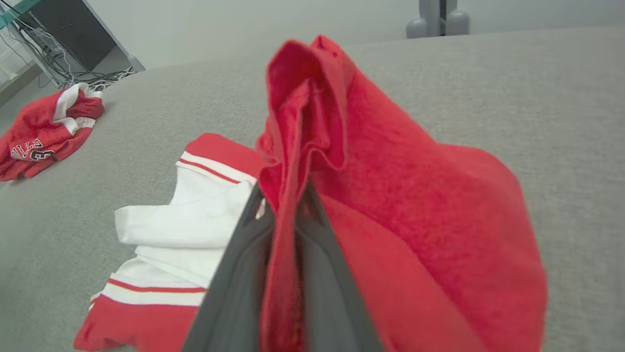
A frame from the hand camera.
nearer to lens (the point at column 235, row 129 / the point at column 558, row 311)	the point at column 558, row 311
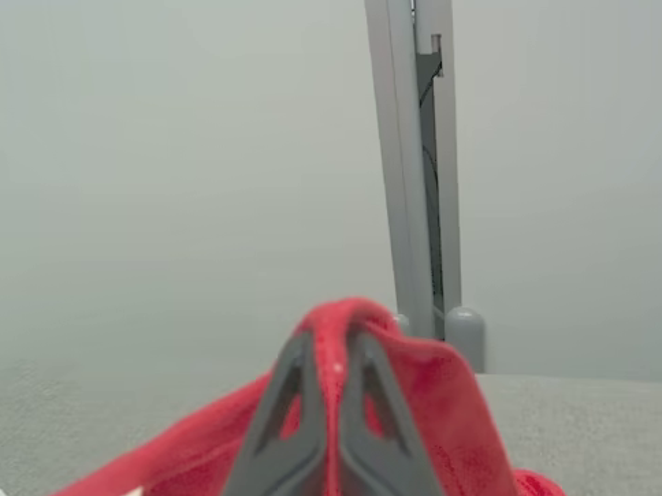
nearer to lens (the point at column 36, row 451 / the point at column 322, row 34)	the point at column 36, row 451
